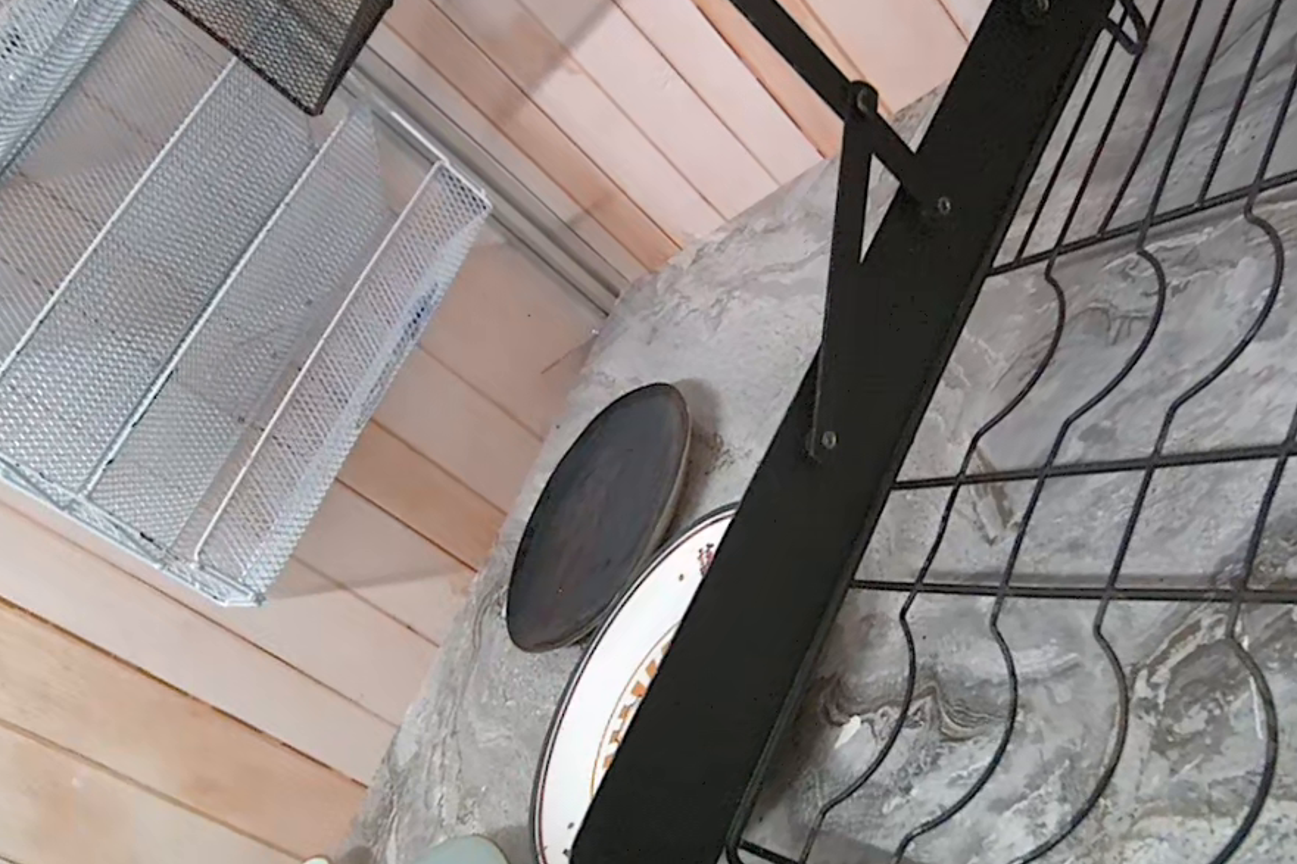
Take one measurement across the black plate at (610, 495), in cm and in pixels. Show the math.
Actual span ≈ 16.8 cm
Edges: (517, 644), (679, 395)
Span in the image = √((679 − 517)² + (644 − 395)²) = 297 px
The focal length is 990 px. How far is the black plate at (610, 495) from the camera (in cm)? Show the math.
Depth = focal length × actual span / span in the image = 990 × 16.8 / 297 = 56.0 cm
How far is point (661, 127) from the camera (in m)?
0.724
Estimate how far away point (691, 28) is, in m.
0.643
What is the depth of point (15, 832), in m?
0.666
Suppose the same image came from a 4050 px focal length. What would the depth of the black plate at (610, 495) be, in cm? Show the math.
Depth = focal length × actual span / span in the image = 4050 × 16.8 / 297 = 229.1 cm
